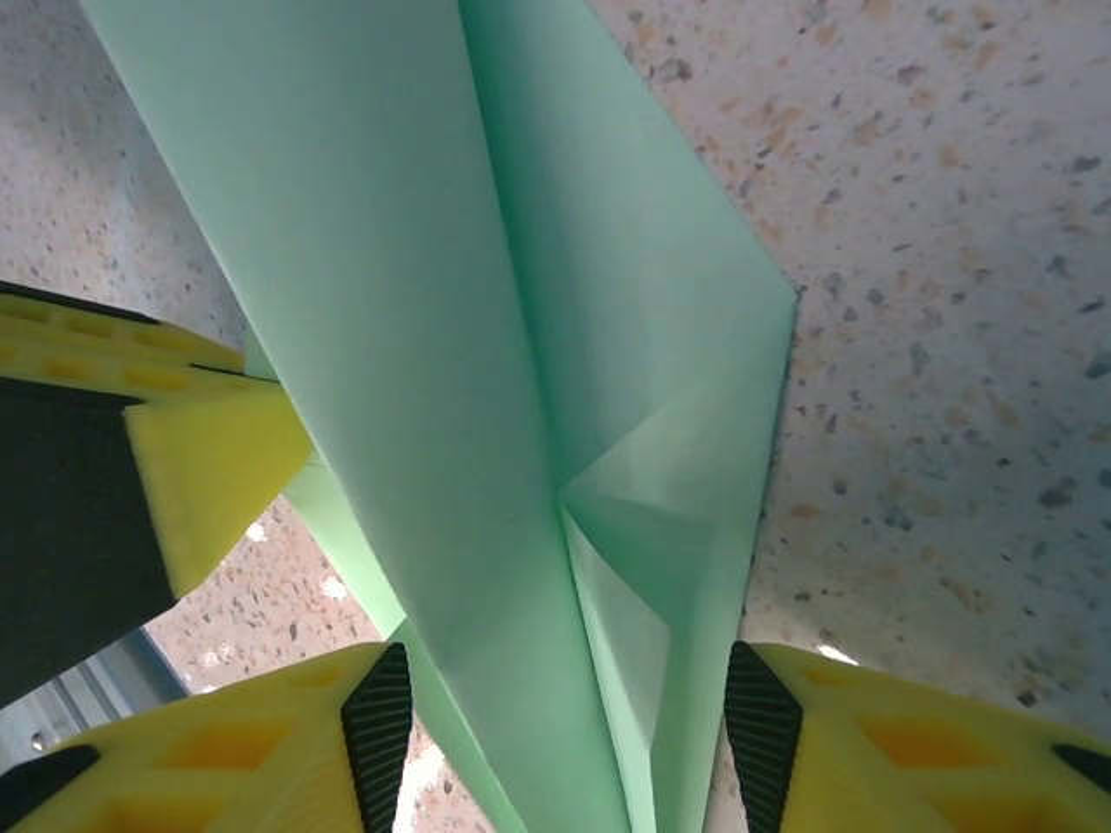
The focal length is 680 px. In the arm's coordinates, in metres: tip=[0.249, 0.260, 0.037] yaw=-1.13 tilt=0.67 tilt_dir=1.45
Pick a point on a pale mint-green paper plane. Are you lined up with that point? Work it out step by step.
Pale mint-green paper plane: at (523, 321)
Spot straight below the gripper: (672, 599)
Offset right in the picture ~ -0.030 m
Offset up in the picture ~ 0.049 m
Picture right, in the arm's axes = (cos(yaw), sin(yaw)) = (cos(-1.13), sin(-1.13)) = (0.427, -0.904)
Picture up, in the arm's axes = (-sin(yaw), cos(yaw)) = (0.904, 0.427)
Move = offset right * picture right + offset up * picture up = -0.030 * (0.427, -0.904) + 0.049 * (0.904, 0.427) = (0.031, 0.048) m
Goal = tip + move = (0.249, 0.260) + (0.031, 0.048) = (0.280, 0.308) m
Distance to move = sqrt(0.031**2 + 0.048**2) = 0.057 m
Lined up (within 0.02 m)? 0.057 >= 0.02, so no
